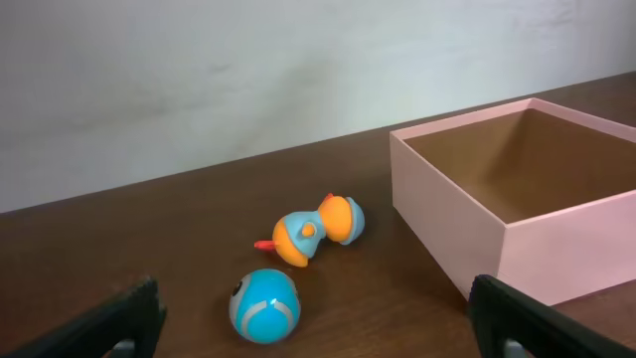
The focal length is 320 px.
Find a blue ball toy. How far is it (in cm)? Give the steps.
Position in the image: (263, 301)
Opposite edges: (230, 306), (299, 306)
Span in the image = 299 - 230 = 69 px
Actual span ~ 5.6 cm
Depth = focal length * actual span / span in the image = 320 * 5.6 / 69 = 26.0 cm
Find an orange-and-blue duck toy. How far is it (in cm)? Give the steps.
Position in the image: (334, 223)
Opposite edges: (276, 251), (359, 208)
Span in the image = sqrt((359 - 276)**2 + (251 - 208)**2) = 93 px
Actual span ~ 10.0 cm
Depth = focal length * actual span / span in the image = 320 * 10.0 / 93 = 34.4 cm
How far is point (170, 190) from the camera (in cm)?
55.6
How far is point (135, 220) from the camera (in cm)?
49.0
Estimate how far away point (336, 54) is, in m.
0.57
